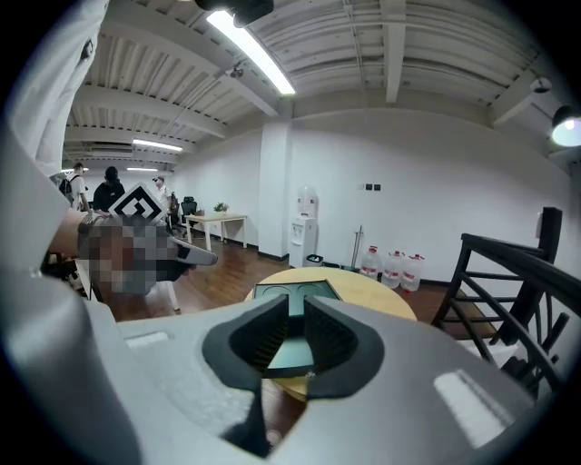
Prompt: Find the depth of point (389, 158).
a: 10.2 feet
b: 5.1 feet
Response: b

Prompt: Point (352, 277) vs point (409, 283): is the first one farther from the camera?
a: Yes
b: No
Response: b

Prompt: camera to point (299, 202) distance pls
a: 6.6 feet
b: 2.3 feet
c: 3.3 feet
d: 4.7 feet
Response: a

